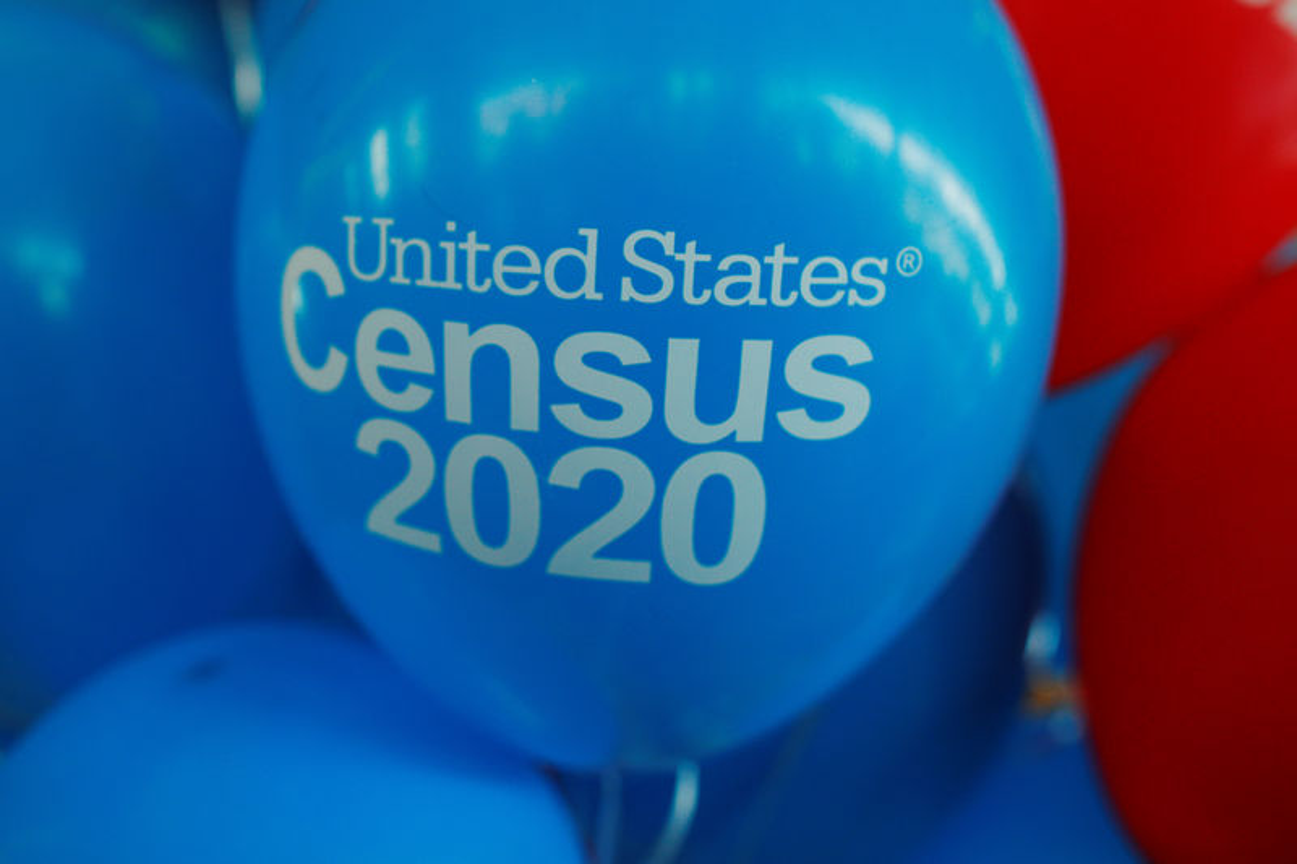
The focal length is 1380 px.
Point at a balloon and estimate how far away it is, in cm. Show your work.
Pixel: (869, 735)
Edge pixels: (629, 861), (1041, 576)
Size in the image = sqrt((1041 - 629)^2 + (861 - 576)^2) = 501 px
Actual size: about 17.0 cm
Depth = focal length * actual size / size in the image = 1380 * 17.0 / 501 = 46.8 cm
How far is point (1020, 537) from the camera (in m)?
0.481
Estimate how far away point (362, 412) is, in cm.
34.3
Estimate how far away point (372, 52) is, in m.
0.334
